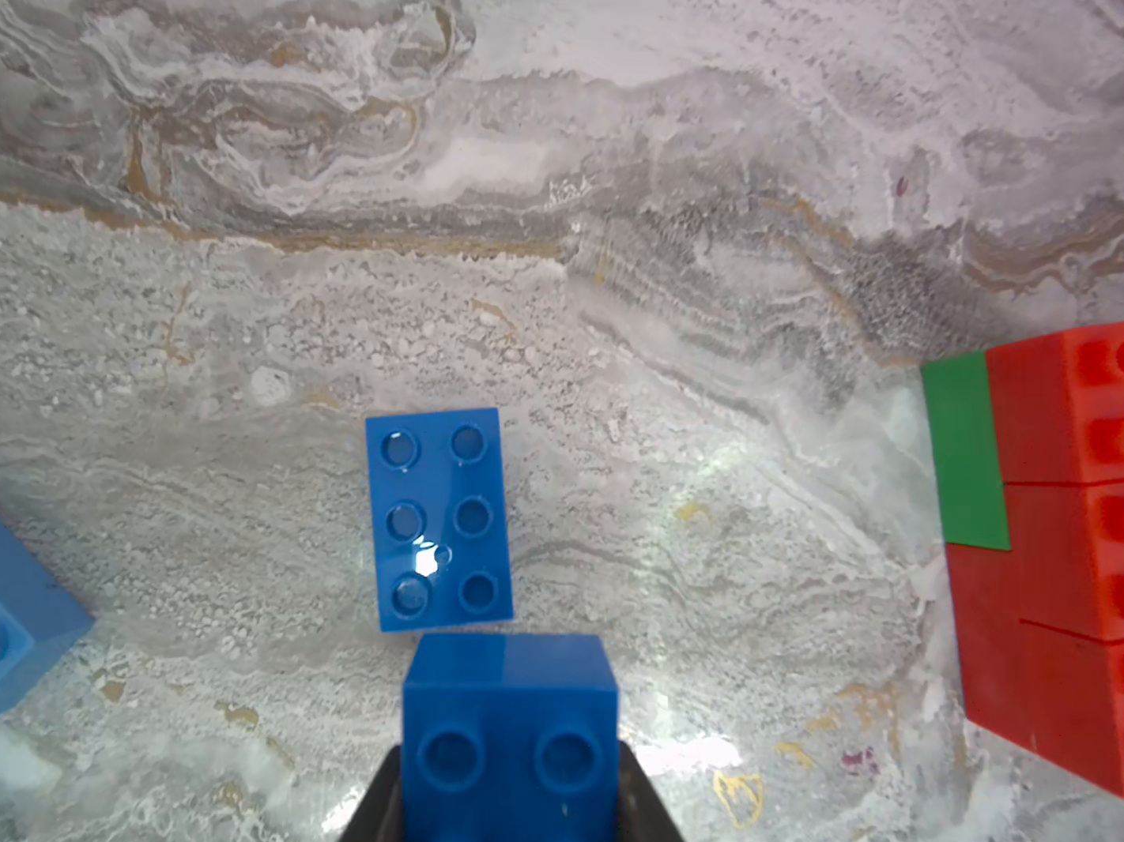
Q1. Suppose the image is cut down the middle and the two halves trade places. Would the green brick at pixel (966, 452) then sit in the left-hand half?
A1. yes

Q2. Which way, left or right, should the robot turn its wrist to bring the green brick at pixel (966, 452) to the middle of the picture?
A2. right

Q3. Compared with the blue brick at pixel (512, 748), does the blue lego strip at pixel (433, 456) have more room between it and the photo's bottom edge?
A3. yes

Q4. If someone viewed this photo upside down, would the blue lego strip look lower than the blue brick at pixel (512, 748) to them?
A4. yes

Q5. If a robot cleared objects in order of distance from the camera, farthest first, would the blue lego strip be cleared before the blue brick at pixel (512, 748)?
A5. yes

